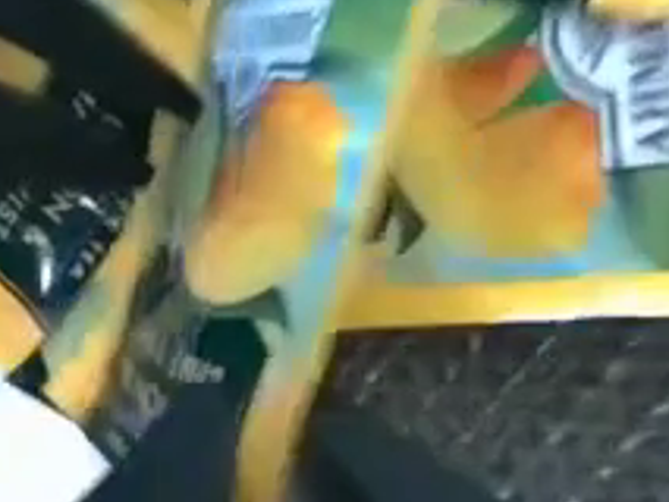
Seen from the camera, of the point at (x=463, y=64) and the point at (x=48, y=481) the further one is the point at (x=48, y=481).
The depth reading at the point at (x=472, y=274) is 13 centimeters.
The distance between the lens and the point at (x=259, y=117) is 12 centimeters.
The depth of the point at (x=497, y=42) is 13 centimeters.
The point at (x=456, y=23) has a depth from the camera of 13 centimeters.
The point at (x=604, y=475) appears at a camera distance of 13 centimeters.
